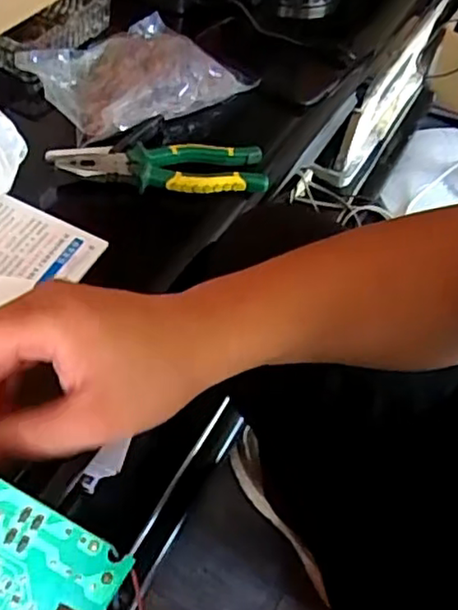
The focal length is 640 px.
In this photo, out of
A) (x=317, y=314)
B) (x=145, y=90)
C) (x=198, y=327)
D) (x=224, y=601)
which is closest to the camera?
(x=198, y=327)

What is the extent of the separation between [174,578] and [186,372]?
53.0 centimetres

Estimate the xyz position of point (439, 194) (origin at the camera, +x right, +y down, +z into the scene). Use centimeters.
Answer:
(36.6, -19.5, 112.7)

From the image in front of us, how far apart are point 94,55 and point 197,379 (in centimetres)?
42.6

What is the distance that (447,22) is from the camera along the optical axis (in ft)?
3.970

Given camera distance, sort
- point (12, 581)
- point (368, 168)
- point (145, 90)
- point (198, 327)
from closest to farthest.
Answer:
point (12, 581)
point (198, 327)
point (145, 90)
point (368, 168)

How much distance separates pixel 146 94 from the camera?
58.1 centimetres

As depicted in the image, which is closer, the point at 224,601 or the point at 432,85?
the point at 224,601

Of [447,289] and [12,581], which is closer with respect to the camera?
[12,581]

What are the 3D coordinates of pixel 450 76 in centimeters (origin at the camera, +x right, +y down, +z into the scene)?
(42.4, -44.0, 122.3)

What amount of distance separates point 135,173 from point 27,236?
110 mm

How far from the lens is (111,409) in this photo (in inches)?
11.55

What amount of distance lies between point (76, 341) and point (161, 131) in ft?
1.299

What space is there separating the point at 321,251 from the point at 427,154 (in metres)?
0.931

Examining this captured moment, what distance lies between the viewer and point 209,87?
641mm

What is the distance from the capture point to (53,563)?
0.273 metres

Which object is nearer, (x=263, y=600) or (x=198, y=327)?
(x=198, y=327)

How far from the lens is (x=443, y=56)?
4.014 feet

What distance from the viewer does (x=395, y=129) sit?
1.158 m

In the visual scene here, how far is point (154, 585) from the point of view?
0.752 metres

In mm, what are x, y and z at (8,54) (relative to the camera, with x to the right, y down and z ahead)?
(-223, -254, 620)

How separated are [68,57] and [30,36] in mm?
58

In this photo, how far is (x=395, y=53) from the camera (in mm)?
1010
